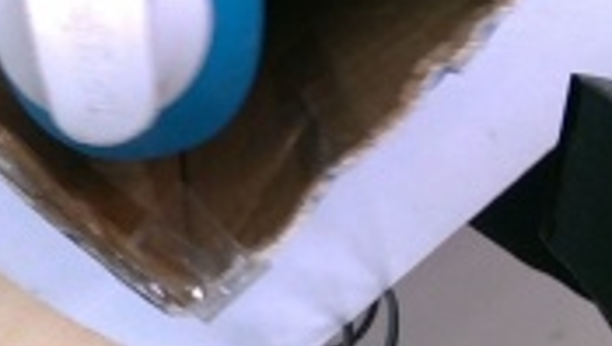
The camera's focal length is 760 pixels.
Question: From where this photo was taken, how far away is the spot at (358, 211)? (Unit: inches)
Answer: In this image, the depth of the spot at (358, 211) is roughly 13.8 in.

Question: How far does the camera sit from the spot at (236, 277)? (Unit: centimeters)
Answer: The z-distance from the camera to the spot at (236, 277) is 16.1 cm.

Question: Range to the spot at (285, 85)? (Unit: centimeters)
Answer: Seen from the camera, the spot at (285, 85) lies at a depth of 19.7 cm.

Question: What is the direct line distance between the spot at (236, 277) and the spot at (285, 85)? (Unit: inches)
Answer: The direct distance between the spot at (236, 277) and the spot at (285, 85) works out to 2.3 in.

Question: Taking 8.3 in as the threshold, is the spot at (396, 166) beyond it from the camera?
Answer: yes

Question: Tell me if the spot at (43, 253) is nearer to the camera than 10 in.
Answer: no

